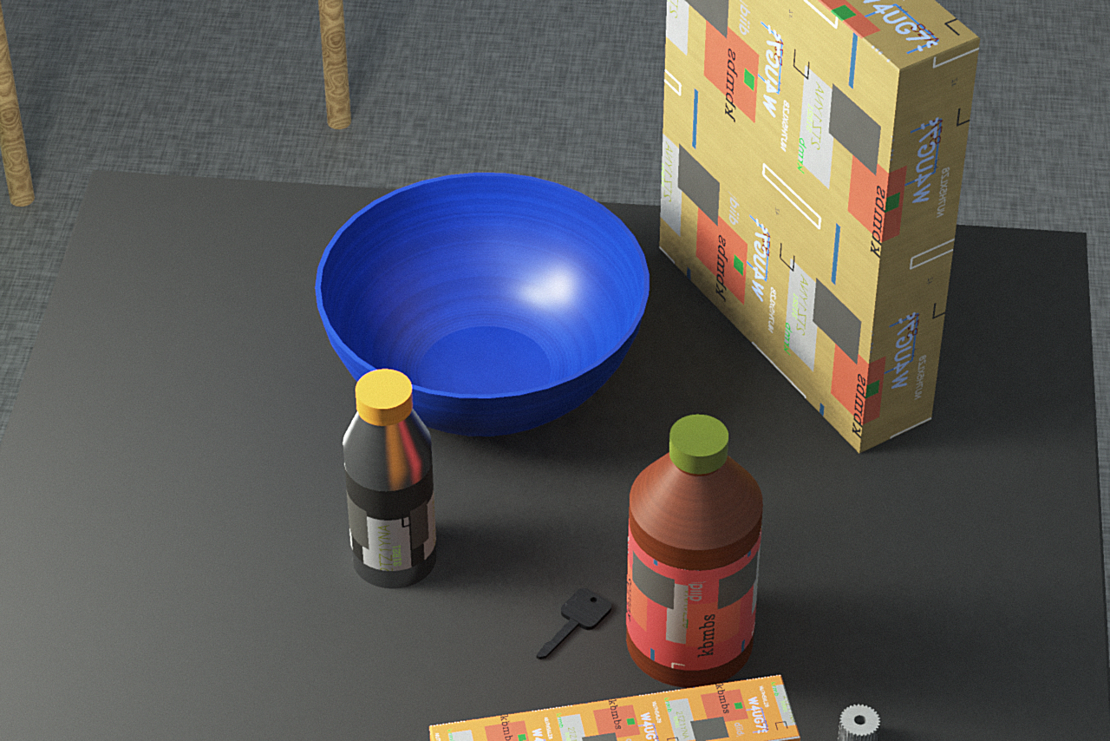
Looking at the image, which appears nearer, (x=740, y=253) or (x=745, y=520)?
(x=745, y=520)

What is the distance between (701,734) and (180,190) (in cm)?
61.0

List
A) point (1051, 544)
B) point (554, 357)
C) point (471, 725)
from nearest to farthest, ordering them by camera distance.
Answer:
point (471, 725) < point (1051, 544) < point (554, 357)

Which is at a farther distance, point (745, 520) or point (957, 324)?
point (957, 324)

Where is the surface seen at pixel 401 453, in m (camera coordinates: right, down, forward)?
(-0.082, 0.044, 1.509)

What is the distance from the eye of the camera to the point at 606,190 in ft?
10.558

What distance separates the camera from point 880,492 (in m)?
1.628

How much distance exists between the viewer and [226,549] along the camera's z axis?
1598mm

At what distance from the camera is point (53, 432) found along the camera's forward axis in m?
1.665

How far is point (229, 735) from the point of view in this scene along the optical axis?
4.929 ft

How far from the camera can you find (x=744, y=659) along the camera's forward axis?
1.532 metres

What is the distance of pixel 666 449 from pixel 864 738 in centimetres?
24.6

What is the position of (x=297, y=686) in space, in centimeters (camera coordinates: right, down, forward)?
(-14.0, 17.2, 152.6)

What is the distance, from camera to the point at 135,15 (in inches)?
136.10

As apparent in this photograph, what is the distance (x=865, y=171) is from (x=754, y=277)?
17.6 centimetres

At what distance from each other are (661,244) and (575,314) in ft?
0.313

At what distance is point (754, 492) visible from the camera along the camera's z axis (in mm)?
1466

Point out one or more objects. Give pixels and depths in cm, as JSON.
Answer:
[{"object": "bottle", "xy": [693, 560], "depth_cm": 145.2}, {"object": "key", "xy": [577, 617], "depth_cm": 155.7}]
